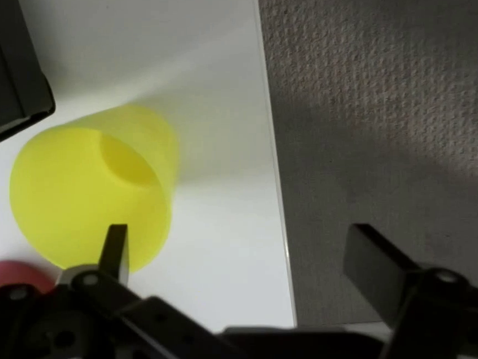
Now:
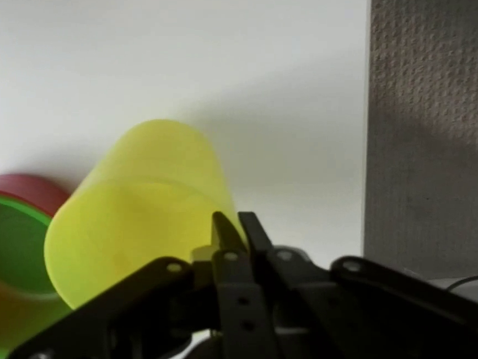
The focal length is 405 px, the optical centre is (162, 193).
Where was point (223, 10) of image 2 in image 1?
hidden
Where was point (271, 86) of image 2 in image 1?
[202, 205]
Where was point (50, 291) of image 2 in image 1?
hidden
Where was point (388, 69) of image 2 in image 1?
[399, 112]
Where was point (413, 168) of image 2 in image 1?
[430, 207]
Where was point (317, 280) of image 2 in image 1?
on the gripper
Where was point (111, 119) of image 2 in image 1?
hidden
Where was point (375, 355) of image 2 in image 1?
on the gripper
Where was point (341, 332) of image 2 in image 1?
on the gripper
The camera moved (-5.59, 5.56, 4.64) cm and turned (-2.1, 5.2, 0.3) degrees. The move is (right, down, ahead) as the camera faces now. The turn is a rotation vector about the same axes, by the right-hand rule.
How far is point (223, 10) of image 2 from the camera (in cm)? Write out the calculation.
Same point in image 1: hidden, so can't triangulate
Depth by eye ≈ 20.2 cm
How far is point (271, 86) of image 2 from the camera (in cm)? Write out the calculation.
Same point in image 1: (202, 205)
Lens distortion: small
Without the rotation = (202, 205) rotated by (2.1, -5.2, -0.3) degrees = (165, 190)
Shift in x = 165 - 271 = -106 px
Pixels from centre = 165 - 162 = 3 px
Depth = (focal length × move right - pixels from centre × move ahead) / shift = (405 × (-5.59) - 3 × 4.64) / (-106) = (-2263.95 - 13.92) / (-106) = -2277.87 / (-106) = 21.5 cm
